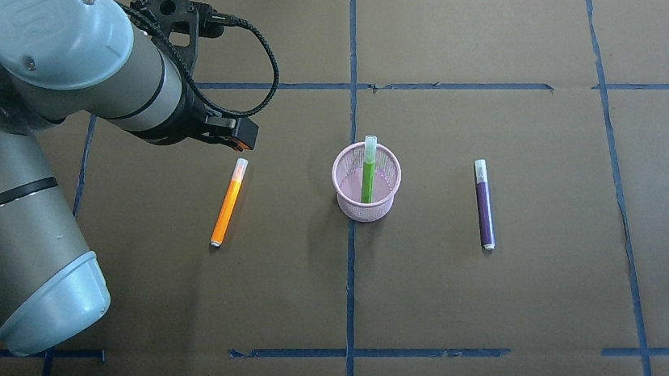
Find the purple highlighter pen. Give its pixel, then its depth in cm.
(481, 166), 85.2 cm
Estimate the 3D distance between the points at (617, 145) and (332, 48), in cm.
47.1
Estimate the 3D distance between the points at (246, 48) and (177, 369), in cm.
49.5
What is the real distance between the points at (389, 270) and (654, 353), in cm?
37.3
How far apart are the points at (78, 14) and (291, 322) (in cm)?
52.7
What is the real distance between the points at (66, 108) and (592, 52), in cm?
80.1
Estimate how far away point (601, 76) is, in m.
0.906
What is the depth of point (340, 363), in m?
0.752
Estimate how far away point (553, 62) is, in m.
0.917
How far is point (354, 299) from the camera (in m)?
0.783
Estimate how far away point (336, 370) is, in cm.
75.1
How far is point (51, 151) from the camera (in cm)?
85.5
